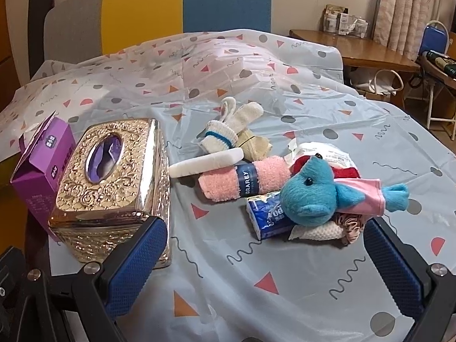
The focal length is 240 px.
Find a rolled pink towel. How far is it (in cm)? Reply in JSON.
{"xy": [245, 178], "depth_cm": 31.5}
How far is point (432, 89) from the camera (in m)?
1.321
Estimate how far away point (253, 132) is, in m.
0.449
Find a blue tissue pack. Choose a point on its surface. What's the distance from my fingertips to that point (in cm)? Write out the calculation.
Where the fingertips would meet: at (266, 212), depth ≈ 12.9 cm
Blue tissue pack: at (270, 217), depth ≈ 27.0 cm
Forward = object depth − fingertip depth = 27.0 − 12.9 = 14.1 cm
Right of the fingertips ≈ 0.6 cm
Down from the fingertips ≈ 4.6 cm
Total distance = √(forward² + right² + down²) = √(14.1² + 0.6² + 4.6²) = 14.8 cm
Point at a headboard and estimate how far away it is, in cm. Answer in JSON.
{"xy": [153, 11], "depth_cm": 80.2}
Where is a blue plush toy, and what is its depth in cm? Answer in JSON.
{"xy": [315, 192], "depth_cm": 23.1}
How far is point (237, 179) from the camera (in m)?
0.312
